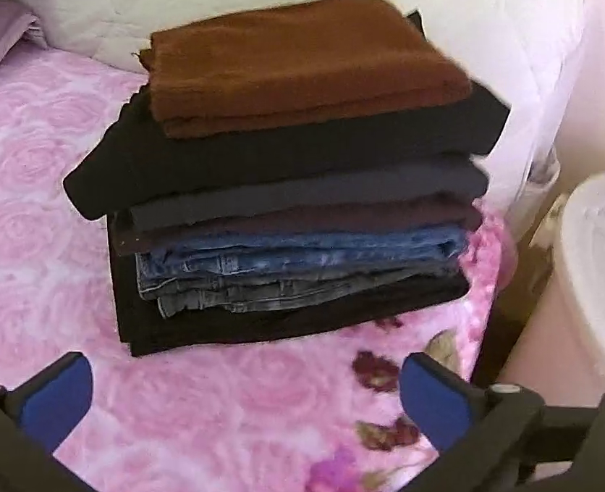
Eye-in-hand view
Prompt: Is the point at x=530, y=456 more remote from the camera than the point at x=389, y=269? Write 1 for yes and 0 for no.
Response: 0

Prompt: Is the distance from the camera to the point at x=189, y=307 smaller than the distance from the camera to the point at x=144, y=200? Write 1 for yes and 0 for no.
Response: 0

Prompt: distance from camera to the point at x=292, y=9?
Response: 19.9 inches.

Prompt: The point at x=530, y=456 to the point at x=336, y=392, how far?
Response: 14.6 inches.

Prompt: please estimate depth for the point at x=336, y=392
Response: 17.5 inches.

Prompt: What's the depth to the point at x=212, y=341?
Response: 18.0 inches.

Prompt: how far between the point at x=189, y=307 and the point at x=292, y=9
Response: 12.2 inches.

